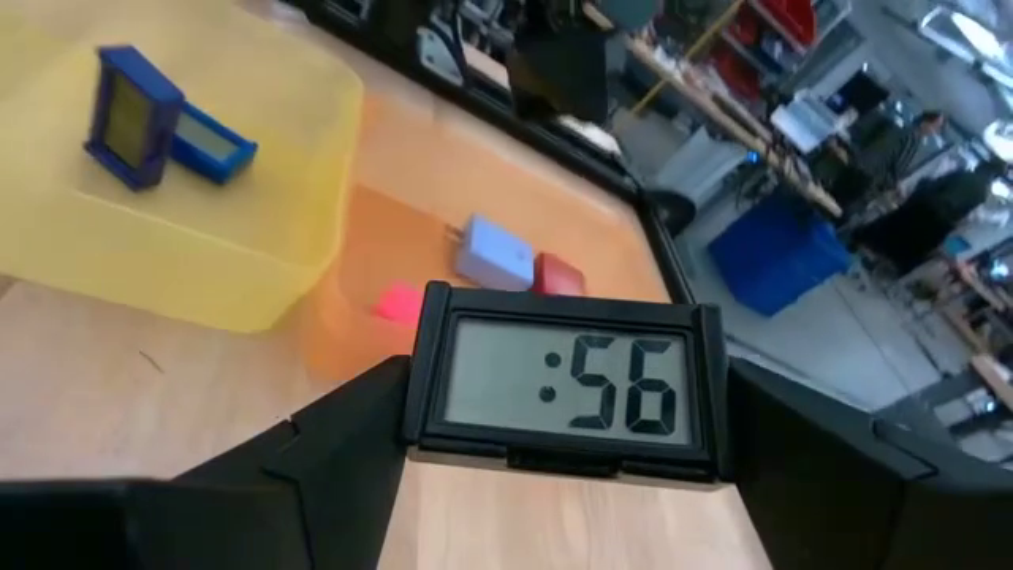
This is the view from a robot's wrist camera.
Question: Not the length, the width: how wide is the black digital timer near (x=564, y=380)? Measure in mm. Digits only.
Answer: 33

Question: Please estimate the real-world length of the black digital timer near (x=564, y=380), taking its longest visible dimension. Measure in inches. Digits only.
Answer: 2.2

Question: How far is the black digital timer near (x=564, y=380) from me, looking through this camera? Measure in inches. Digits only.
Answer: 3.7

